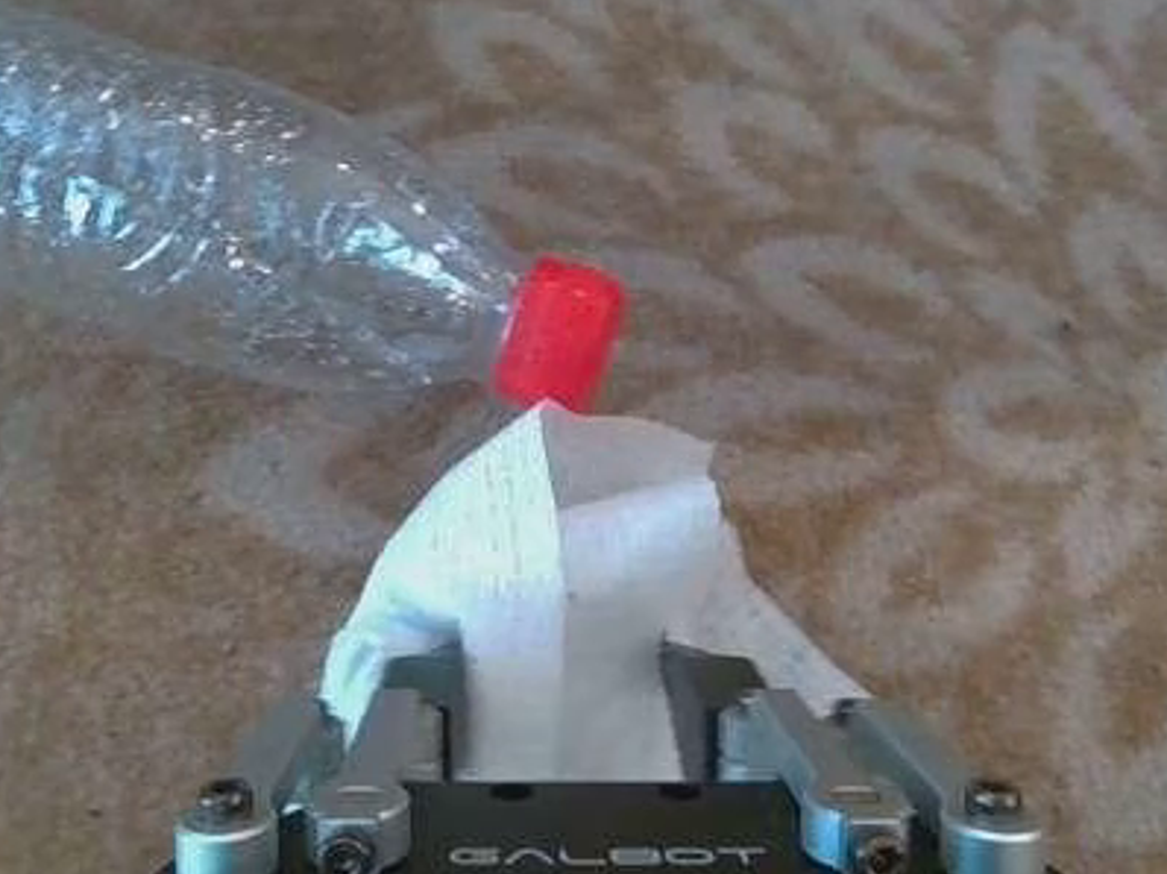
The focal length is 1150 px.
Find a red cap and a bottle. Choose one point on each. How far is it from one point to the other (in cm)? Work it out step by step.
Red cap: pixel (567, 321), depth ~ 23.0 cm
Bottle: pixel (189, 206), depth ~ 23.1 cm
Difference across the image ~ 8.0 cm
Depth difference = 23.1 - 23.0 = 0.1 cm
Distance = sqrt(difference across the image**2 + depth difference**2) = sqrt(8.0**2 + 0.1**2) = 8.0 cm
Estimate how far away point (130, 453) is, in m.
0.259
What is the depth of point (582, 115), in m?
0.322
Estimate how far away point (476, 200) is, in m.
0.305
